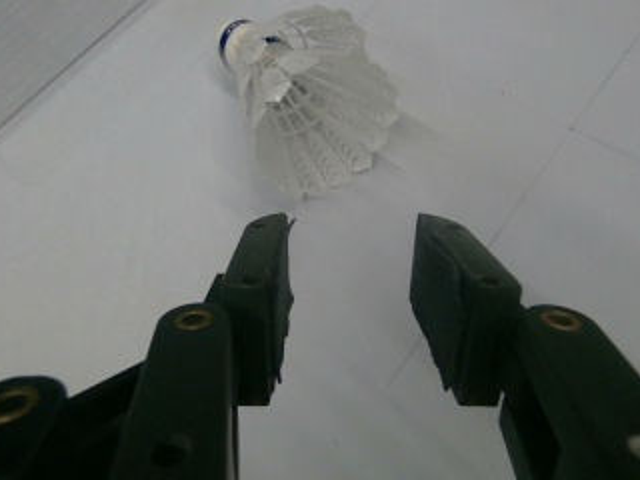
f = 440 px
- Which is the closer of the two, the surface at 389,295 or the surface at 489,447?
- The surface at 489,447
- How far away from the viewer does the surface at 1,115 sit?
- About 24.3 cm
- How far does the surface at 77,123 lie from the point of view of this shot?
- About 23.4 cm
